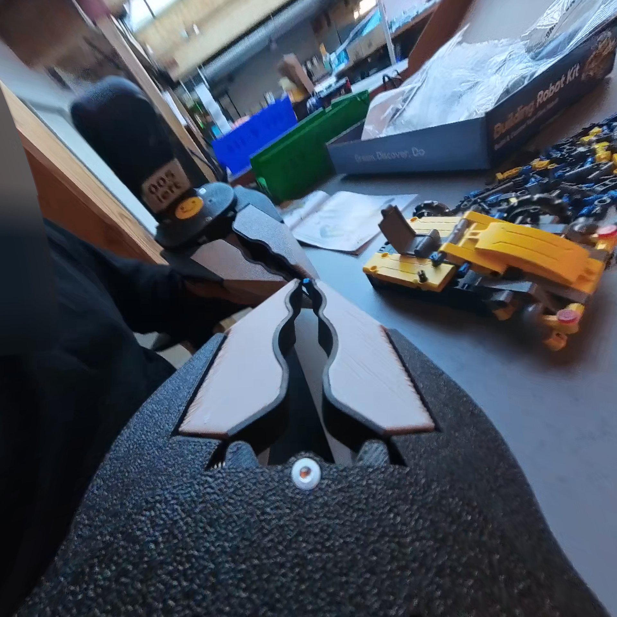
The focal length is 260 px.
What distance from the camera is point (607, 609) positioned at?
8.7cm

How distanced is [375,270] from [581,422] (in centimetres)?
15.0

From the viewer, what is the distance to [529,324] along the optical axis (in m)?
0.14

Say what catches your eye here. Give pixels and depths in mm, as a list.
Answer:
- kit box (417, 153): 350 mm
- blue pin (306, 282): 137 mm
- booklet (344, 220): 388 mm

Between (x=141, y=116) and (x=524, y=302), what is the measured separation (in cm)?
25.5

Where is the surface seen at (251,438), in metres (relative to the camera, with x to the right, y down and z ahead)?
(-0.014, 0.033, 0.066)

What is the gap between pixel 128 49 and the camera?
12.111ft

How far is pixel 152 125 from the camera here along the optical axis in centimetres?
16.7

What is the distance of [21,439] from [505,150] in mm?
497

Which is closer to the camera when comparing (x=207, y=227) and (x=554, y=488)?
(x=554, y=488)

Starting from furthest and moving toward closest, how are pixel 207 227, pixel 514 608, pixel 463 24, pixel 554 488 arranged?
pixel 463 24, pixel 207 227, pixel 554 488, pixel 514 608

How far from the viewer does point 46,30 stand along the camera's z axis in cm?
328.4

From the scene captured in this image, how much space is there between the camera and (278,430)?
72 mm

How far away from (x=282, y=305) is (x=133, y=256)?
0.93 metres

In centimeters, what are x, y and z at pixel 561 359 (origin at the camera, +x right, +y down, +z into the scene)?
(13.9, 2.8, 14.2)

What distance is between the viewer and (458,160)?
311mm

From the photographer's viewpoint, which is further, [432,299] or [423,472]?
[432,299]

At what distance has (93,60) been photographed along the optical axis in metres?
4.38
